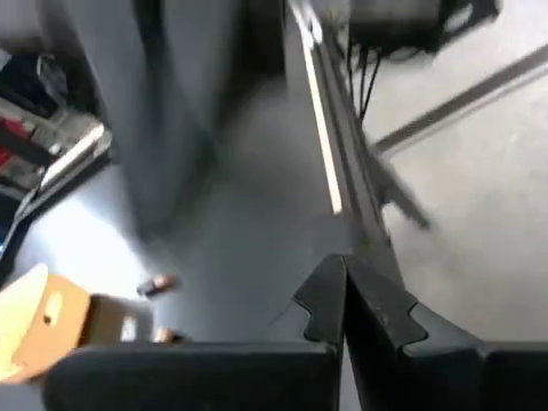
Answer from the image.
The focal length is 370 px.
Question: I'm trying to figure out how much farther back the surface at (360, 264) is than the surface at (308, 388). Any idea (centimetres)? Answer in a sentence.
Answer: From the camera, the surface at (360, 264) is more distant than the surface at (308, 388) by 5.9cm.

Question: I'm trying to figure out how much farther back the surface at (372, 319) is than the surface at (97, 391). Any idea (centimetres)? Answer in a sentence.
Answer: From the camera, the surface at (372, 319) is more distant than the surface at (97, 391) by 3.2cm.

Question: I'm trying to figure out how much farther back the surface at (329, 263) is than the surface at (452, 386). Any idea (centimetres)? Answer in a sentence.
Answer: From the camera, the surface at (329, 263) is more distant than the surface at (452, 386) by 5.6cm.

Question: depth from camera for the surface at (255, 351)
(Unit: centimetres) Answer in a sentence.
Answer: From the viewpoint of this photo, the surface at (255, 351) is 3.6cm away.

